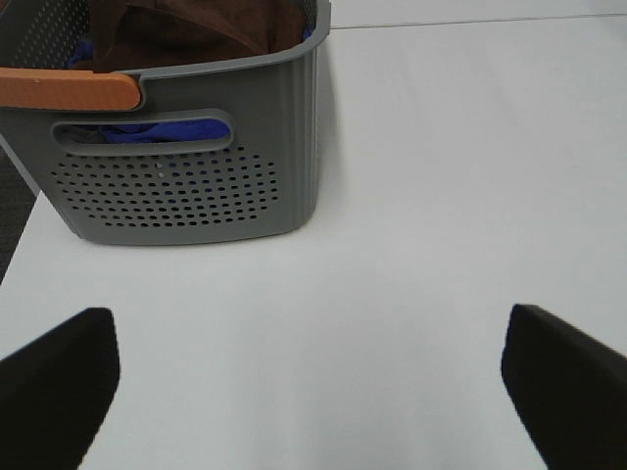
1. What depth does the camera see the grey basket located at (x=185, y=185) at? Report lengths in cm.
37.5
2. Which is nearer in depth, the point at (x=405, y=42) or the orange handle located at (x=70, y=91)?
orange handle located at (x=70, y=91)
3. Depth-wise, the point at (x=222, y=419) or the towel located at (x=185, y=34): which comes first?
point at (x=222, y=419)
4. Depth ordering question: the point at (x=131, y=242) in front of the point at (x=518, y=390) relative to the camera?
No
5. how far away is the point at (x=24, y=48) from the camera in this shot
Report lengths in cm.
41.4
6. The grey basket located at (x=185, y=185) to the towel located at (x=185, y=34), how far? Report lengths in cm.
17.1
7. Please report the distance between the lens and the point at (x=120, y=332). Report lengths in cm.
39.4
